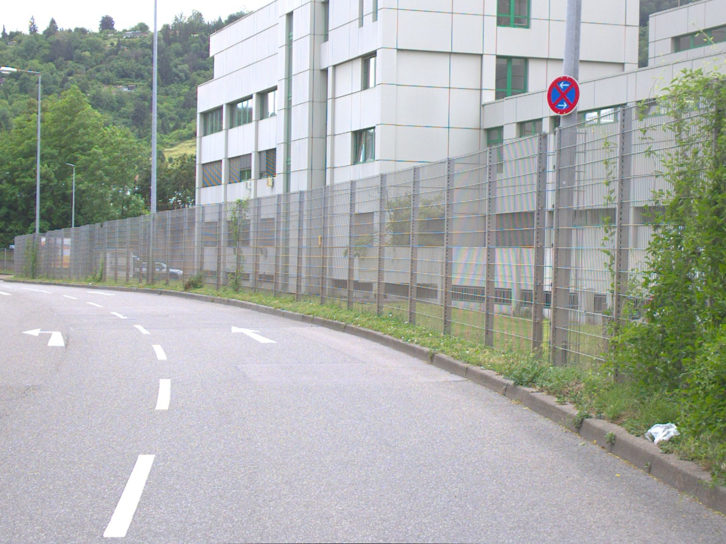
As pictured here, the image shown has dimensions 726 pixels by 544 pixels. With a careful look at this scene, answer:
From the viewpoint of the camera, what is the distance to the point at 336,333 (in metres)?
27.0

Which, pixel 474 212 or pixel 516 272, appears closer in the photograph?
pixel 516 272

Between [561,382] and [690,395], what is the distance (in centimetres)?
256

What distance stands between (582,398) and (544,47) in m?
62.1

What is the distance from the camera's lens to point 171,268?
173ft

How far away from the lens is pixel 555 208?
16.6 metres

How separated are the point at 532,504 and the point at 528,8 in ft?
225

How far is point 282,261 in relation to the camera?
37.2 m

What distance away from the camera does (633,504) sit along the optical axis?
9.30 meters

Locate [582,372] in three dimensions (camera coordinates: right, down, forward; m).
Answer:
(2.12, 0.97, 15.08)

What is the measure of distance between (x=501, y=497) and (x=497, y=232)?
10145 mm

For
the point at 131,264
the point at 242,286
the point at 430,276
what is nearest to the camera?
the point at 430,276

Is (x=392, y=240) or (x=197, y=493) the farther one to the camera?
(x=392, y=240)

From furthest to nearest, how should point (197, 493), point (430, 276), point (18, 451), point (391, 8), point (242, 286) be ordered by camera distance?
point (391, 8)
point (242, 286)
point (430, 276)
point (18, 451)
point (197, 493)

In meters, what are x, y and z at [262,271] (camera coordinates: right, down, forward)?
(-2.59, -0.01, 39.94)

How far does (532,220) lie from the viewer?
17.7 m

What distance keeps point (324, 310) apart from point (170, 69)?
24.2 meters

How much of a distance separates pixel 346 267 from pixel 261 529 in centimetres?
2225

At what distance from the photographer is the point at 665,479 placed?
33.0ft

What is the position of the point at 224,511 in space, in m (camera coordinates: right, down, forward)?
(-0.81, 1.38, 9.04)

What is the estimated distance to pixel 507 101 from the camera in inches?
2906

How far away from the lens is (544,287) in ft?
55.1

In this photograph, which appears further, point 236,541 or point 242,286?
point 242,286
